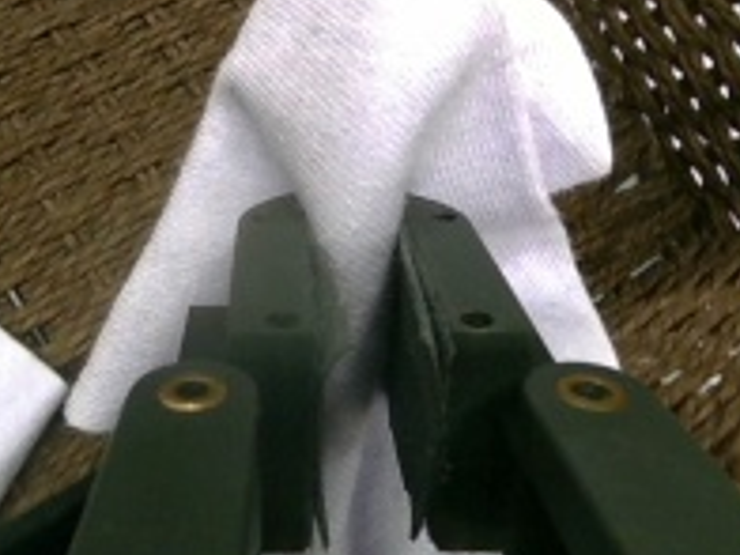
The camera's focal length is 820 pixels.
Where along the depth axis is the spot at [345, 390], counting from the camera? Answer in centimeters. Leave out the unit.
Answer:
10.5
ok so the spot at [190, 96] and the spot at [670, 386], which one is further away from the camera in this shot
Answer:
spot at [190, 96]
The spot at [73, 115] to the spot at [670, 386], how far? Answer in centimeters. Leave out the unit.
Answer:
16.3
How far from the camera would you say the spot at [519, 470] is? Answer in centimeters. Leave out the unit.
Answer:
8.0
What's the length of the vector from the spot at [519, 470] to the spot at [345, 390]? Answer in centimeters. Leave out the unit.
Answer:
3.1
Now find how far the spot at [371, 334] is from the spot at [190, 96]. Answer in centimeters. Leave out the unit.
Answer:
14.6
